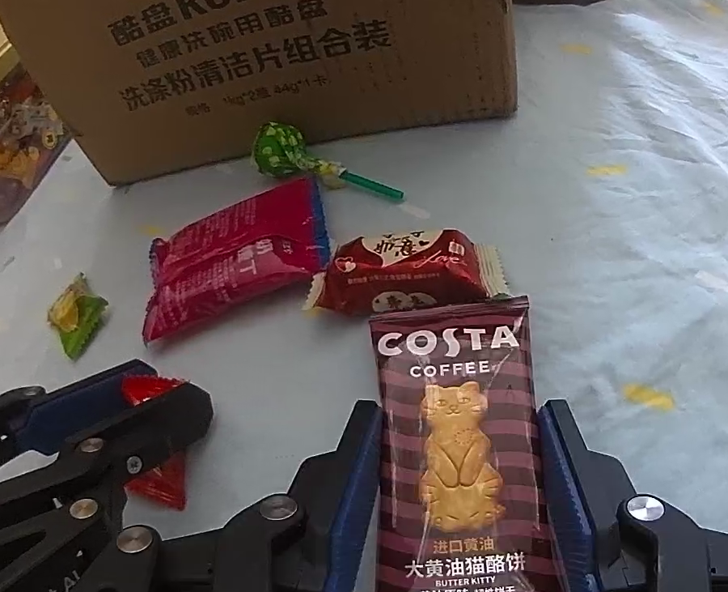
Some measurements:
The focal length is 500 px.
Q: Checking: how far is the Costa biscuit pack seen at (457, 474) from my camera right now (centimeters)? Just the number.
A: 10.6
Q: I'd like to know the distance between the dark red wrapped cake seen at (404, 270) and the point at (402, 60). Answer in centimeters. Just the number.
A: 9.3
Q: How far does the dark red wrapped cake seen at (404, 270) lie from the point of view of this shot (centimeters)? Just the number.
A: 14.8
Q: What's the depth to the point at (572, 566) (centimeters)? Just the number.
A: 7.3
Q: camera to the point at (262, 98) distance pls
Answer in centimeters. Just the number.
A: 20.7
Q: Estimate depth: the point at (615, 464). Answer in centimeters. Just the number.
A: 8.6
